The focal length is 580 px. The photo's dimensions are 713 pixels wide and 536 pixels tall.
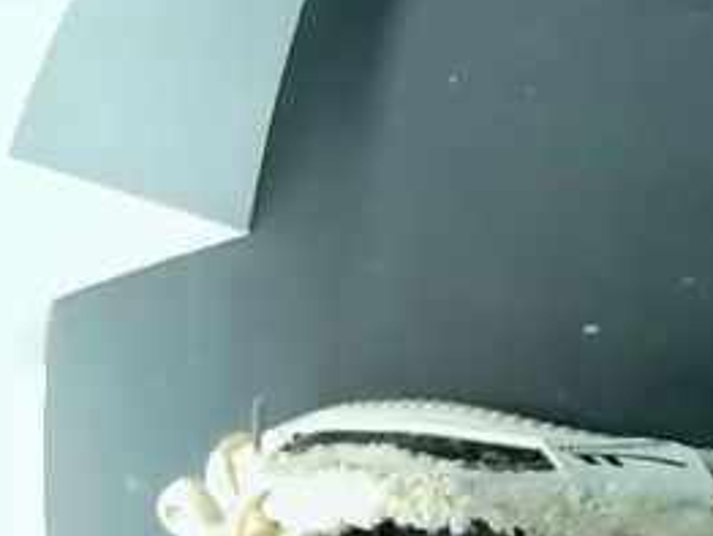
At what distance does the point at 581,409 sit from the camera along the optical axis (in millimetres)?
168

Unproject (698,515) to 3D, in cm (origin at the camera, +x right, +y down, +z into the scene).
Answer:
(6.1, 4.4, 8.4)

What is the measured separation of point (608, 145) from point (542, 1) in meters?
0.08

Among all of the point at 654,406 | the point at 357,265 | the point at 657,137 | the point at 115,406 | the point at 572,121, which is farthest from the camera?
the point at 115,406

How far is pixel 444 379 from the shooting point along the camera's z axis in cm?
20.6

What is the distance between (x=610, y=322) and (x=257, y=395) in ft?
0.58

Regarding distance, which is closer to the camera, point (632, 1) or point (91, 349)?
point (632, 1)

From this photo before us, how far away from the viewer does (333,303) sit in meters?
0.26

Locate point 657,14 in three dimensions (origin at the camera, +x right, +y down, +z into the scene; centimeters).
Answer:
(10.5, -10.3, 18.4)

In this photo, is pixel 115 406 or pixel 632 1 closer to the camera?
pixel 632 1

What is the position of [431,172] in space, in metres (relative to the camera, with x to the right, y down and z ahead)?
(0.030, -0.040, 0.236)

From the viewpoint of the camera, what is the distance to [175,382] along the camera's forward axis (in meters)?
0.34

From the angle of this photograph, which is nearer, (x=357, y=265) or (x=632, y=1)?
(x=632, y=1)

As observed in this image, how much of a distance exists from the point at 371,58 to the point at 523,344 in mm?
174

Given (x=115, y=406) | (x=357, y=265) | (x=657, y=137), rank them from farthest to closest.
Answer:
(x=115, y=406)
(x=357, y=265)
(x=657, y=137)

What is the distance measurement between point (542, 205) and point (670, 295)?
5.8 cm

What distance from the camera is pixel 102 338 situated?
43.2cm

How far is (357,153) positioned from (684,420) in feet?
0.61

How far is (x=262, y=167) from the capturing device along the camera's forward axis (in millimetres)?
322

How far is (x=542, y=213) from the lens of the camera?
196mm

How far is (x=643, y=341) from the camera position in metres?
0.16

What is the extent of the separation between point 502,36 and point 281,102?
0.467 feet

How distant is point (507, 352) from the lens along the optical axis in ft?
0.63
